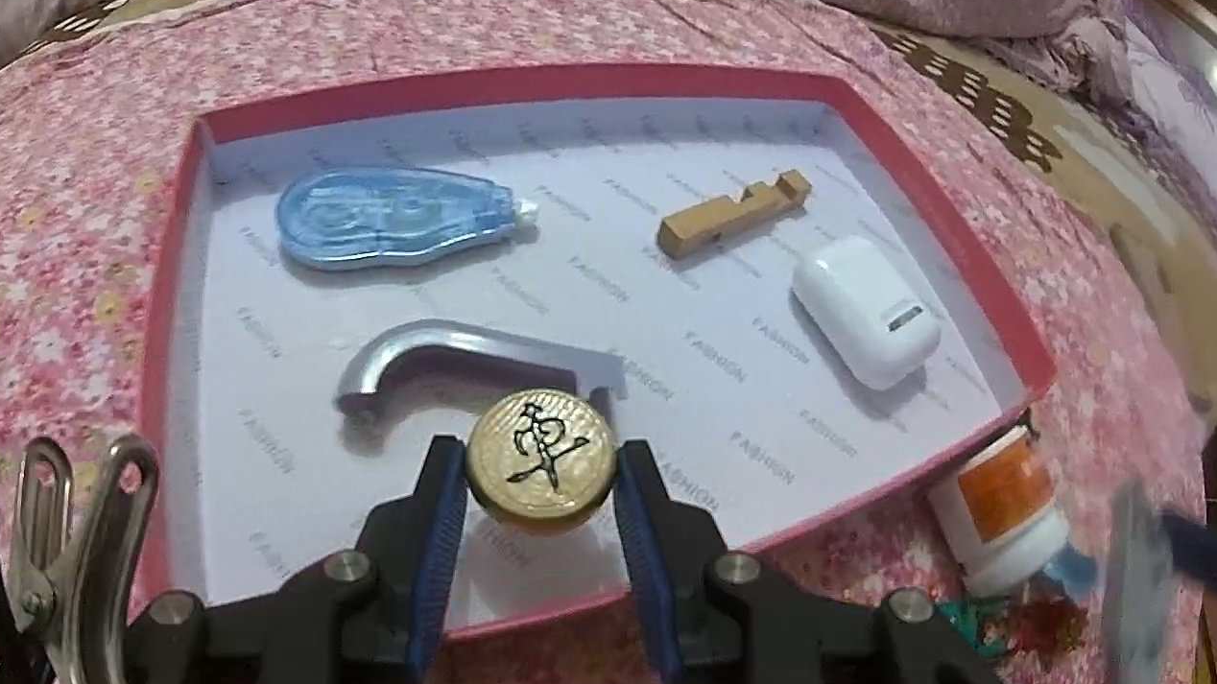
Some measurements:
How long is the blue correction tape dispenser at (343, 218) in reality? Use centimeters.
8.6 centimeters.
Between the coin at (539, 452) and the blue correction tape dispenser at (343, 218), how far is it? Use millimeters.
105 millimeters.
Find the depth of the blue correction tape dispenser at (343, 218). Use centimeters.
17.9 centimeters.
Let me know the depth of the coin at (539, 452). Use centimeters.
11.6 centimeters.
